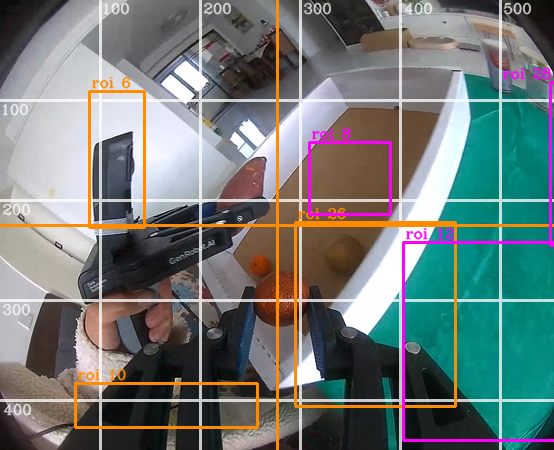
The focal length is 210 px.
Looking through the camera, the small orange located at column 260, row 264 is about 32.1 centimeters away.
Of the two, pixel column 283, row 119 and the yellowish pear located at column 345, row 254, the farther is pixel column 283, row 119.
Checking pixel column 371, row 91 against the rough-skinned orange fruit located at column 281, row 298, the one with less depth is the rough-skinned orange fruit located at column 281, row 298.
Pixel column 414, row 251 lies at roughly 18.4 centimeters from the camera.
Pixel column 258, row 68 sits 323.9 centimeters from the camera.
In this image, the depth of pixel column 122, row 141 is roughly 9.3 centimeters.
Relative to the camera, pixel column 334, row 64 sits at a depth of 211.4 centimeters.
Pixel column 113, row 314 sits 11.0 centimeters from the camera.
